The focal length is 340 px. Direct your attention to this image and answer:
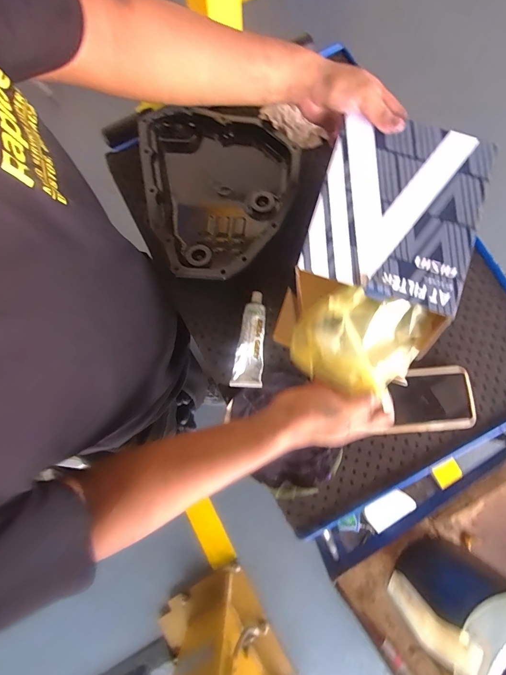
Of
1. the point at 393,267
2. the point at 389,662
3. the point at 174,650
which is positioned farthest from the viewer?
the point at 174,650

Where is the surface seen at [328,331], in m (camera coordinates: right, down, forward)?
(0.087, -0.006, 0.397)

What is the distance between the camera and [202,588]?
1334 mm

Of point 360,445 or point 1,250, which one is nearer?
point 1,250

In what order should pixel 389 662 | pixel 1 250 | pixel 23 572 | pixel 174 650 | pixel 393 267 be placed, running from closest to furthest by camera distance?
1. pixel 1 250
2. pixel 23 572
3. pixel 393 267
4. pixel 389 662
5. pixel 174 650

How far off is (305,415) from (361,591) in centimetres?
44.8

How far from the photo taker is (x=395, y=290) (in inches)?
16.23

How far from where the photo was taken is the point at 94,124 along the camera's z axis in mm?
620

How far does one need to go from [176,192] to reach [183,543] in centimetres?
146.2

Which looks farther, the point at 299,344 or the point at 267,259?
the point at 267,259

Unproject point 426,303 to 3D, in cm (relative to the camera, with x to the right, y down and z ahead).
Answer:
(20.8, -4.1, 41.2)

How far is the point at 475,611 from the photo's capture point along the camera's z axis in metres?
0.397

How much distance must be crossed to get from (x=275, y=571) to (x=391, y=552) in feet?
2.819

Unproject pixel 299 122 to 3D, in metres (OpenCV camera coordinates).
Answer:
(0.076, -0.353, 0.568)

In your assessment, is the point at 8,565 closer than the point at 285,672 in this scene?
Yes

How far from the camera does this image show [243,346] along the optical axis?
500 millimetres

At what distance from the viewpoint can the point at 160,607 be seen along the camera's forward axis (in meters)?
1.321

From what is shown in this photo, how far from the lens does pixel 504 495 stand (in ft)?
2.006

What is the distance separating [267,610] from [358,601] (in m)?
0.865

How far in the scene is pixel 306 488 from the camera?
1.542ft

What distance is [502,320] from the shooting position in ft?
1.705

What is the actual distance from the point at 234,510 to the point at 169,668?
1.884 ft

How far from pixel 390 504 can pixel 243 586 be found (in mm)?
671
